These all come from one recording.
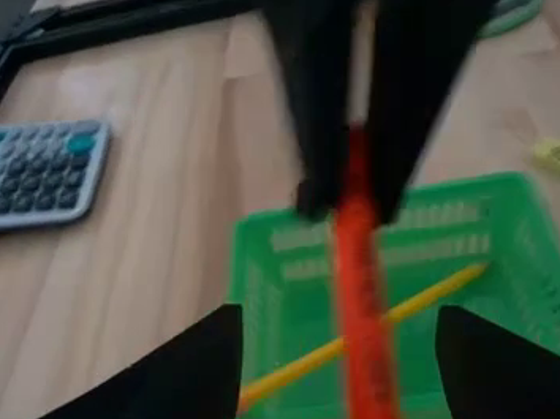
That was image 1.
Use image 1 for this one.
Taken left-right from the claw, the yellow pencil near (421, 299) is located five centimetres to the right.
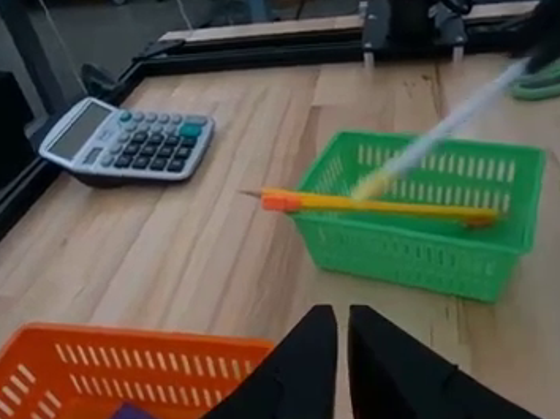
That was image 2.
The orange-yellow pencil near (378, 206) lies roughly twenty-three centimetres from the fingertips.
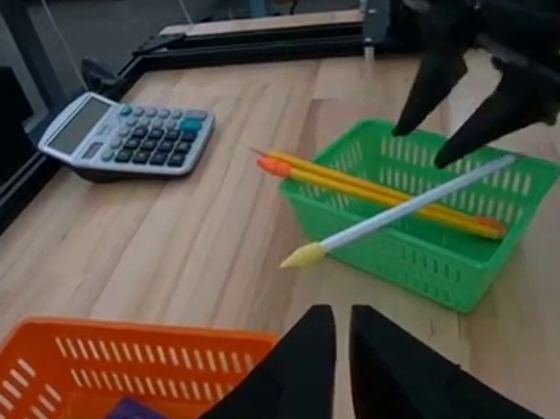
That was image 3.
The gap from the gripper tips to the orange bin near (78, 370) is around twenty-four centimetres.
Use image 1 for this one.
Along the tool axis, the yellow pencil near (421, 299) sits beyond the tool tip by fourteen centimetres.
